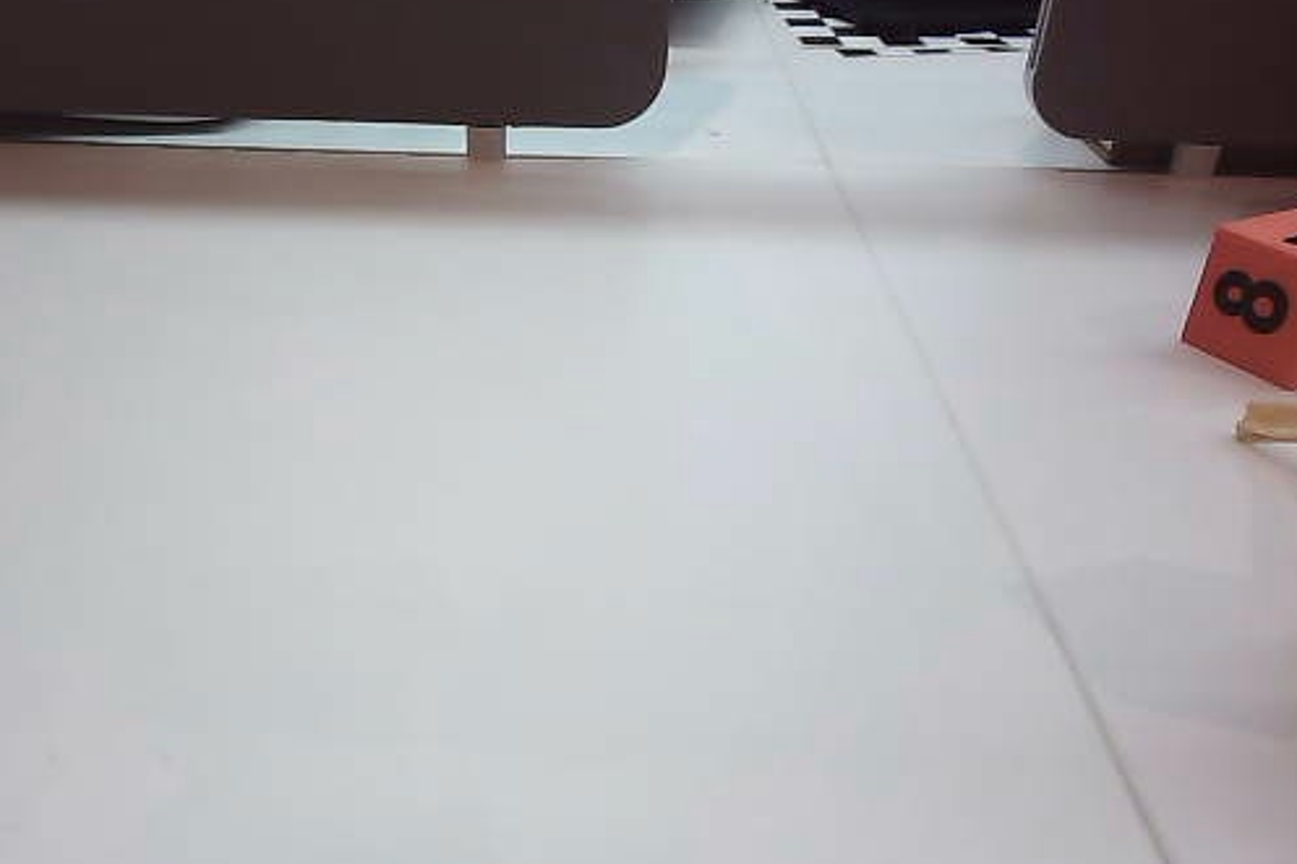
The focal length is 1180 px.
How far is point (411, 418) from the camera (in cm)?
44.4
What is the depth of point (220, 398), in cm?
45.6
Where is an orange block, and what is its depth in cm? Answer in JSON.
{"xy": [1251, 296], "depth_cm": 47.2}
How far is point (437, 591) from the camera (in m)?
0.356
